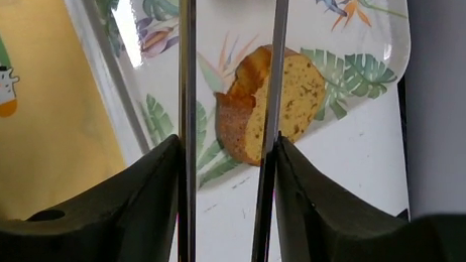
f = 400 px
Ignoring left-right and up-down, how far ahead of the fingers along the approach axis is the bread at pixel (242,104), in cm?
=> roughly 12.0 cm
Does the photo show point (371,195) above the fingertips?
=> no
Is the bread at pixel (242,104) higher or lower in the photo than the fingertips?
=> higher
